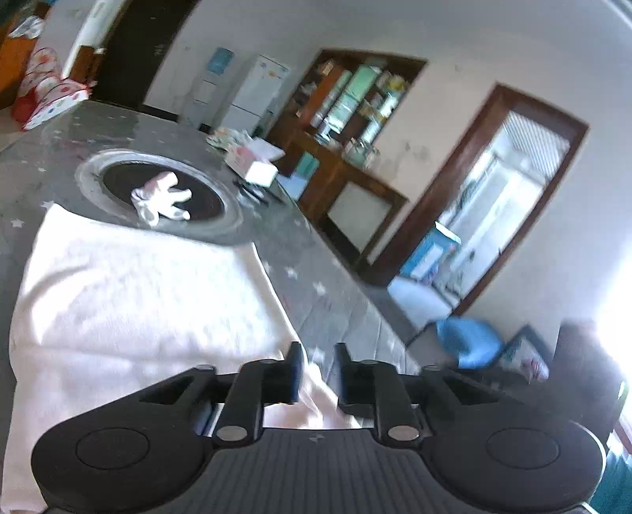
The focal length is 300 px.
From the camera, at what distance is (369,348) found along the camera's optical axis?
384mm

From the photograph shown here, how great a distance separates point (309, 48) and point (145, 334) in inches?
178.77

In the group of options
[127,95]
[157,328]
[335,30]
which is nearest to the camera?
[157,328]

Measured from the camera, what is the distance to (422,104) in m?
2.111

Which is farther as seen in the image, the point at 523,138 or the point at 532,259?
the point at 523,138

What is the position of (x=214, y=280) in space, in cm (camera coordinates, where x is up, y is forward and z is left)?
(-0.5, 31.5, 11.5)

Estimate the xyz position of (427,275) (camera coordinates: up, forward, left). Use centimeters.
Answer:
(0.6, 325.8, -128.2)

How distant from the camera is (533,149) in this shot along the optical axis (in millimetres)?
2301

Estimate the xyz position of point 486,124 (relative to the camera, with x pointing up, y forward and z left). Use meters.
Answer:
(1.134, 1.725, -1.266)

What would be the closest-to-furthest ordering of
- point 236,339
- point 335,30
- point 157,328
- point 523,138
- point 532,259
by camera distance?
point 157,328 < point 236,339 < point 532,259 < point 523,138 < point 335,30

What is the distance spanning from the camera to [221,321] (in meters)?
0.271

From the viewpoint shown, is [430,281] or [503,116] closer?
[503,116]

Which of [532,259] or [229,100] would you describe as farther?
[229,100]

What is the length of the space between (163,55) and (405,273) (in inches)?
160.13

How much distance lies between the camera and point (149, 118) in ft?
2.376

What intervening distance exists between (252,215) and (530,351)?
5.160 ft

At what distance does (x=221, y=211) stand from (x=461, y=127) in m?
2.124

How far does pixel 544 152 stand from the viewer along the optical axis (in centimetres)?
211.3

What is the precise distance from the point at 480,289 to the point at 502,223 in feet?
7.378

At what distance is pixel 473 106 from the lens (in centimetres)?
177.2

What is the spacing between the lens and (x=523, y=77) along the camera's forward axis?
144.7 cm

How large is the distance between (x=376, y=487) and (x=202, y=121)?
14.220 ft

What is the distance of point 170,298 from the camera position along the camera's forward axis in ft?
0.835
